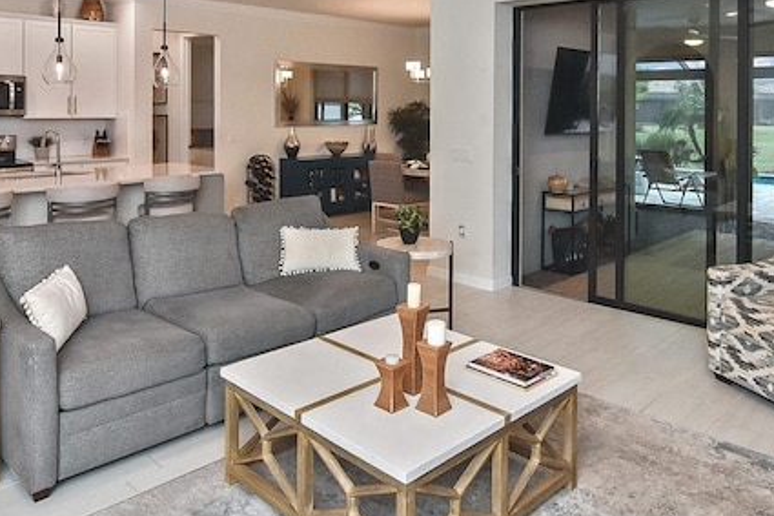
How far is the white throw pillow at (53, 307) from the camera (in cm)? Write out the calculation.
Edge pixels: (29, 288), (67, 341)
True size ≈ 26.7 cm
Size in pixels = sqrt((67 - 29)^2 + (341 - 288)^2) = 65 px
Focal length ≈ 680 px
Distance from the camera = focal length * true size / size in pixels = 680 * 26.7 / 65 = 279.3 cm
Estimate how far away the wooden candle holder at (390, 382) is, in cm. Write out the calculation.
Edge pixels: (389, 357), (390, 413)
True size ≈ 18.6 cm
Size in pixels = sqrt((390 - 389)^2 + (413 - 357)^2) = 56 px
Distance from the camera = focal length * true size / size in pixels = 680 * 18.6 / 56 = 225.9 cm
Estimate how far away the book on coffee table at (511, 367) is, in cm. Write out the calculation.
Edge pixels: (467, 364), (555, 370)
True size ≈ 34.0 cm
Size in pixels = sqrt((555 - 467)^2 + (370 - 364)^2) = 88 px
Distance from the camera = focal length * true size / size in pixels = 680 * 34.0 / 88 = 262.7 cm
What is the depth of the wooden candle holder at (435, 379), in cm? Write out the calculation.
Edge pixels: (435, 345), (434, 417)
True size ≈ 23.9 cm
Size in pixels = sqrt((435 - 434)^2 + (417 - 345)^2) = 72 px
Distance from the camera = focal length * true size / size in pixels = 680 * 23.9 / 72 = 225.7 cm
